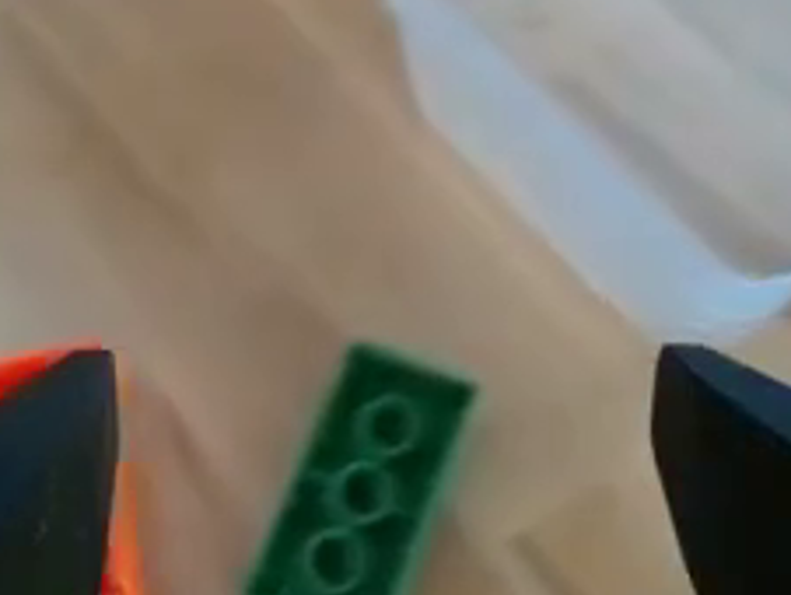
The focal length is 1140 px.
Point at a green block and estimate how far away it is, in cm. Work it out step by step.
Location: (344, 551)
Edge pixels: (299, 472), (428, 525)
Apparent size = √((428 - 299)² + (525 - 472)²) = 139 px
Real size ≈ 3.0 cm
Depth = focal length × real size / apparent size = 1140 × 3.0 / 139 = 24.6 cm
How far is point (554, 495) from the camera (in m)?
0.266
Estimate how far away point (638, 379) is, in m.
0.278
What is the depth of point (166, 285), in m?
0.297
